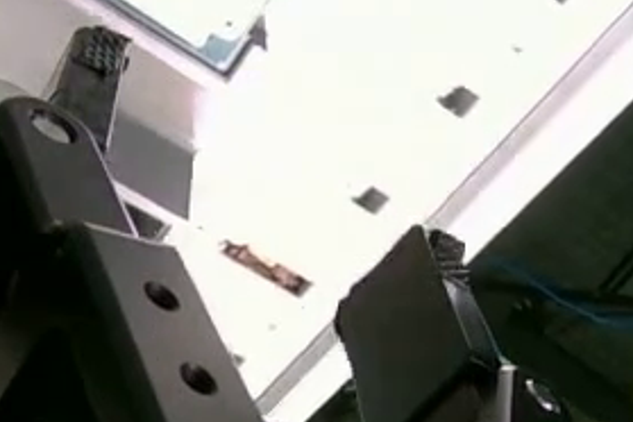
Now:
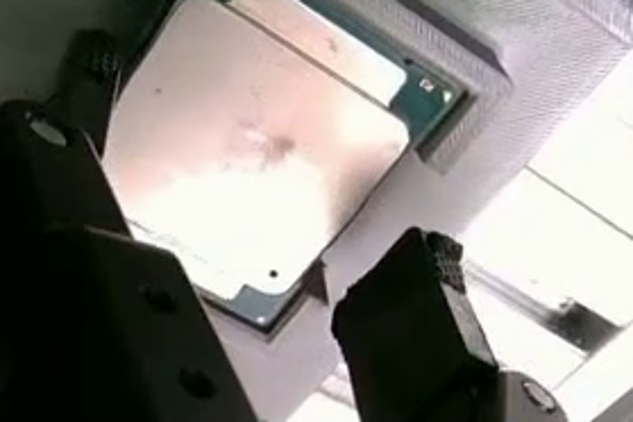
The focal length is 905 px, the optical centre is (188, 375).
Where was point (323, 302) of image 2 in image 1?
[263, 52]
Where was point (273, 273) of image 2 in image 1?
[228, 24]
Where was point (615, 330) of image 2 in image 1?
[478, 100]
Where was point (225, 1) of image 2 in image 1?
out of view
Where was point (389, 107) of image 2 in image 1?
out of view
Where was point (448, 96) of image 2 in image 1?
out of view
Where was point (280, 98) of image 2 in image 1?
out of view
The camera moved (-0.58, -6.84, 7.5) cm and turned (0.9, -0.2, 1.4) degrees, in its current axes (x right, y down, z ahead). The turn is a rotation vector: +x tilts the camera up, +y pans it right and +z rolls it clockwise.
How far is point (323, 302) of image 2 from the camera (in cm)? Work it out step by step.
Match in image 1: (263, 52)
Lens distortion: small
Without the rotation = (263, 52) rotated by (-0.9, 0.2, -1.4) degrees = (258, 66)
Disparity in y = 66 − 302 = -236 px
Pixels from centre = 66 − 375 = -309 px
Depth = (focal length × move down − pixels from centre × move ahead) / disparity = (905 × (-6.84) − (-309) × 7.5) / (-236) = (-6190.2 − (-2317.5)) / (-236) = -3872.7 / (-236) = 16.4 cm
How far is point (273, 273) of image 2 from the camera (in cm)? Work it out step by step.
Match in image 1: (228, 24)
Lens distortion: small
Without the rotation = (228, 24) rotated by (-0.9, 0.2, -1.4) degrees = (223, 39)
Disparity in y = 39 − 273 = -234 px
Pixels from centre = 39 − 375 = -336 px
Depth = (focal length × move down − pixels from centre × move ahead) / disparity = (905 × (-6.84) − (-336) × 7.5) / (-234) = (-6190.2 − (-2520)) / (-234) = -3670.2 / (-234) = 15.7 cm
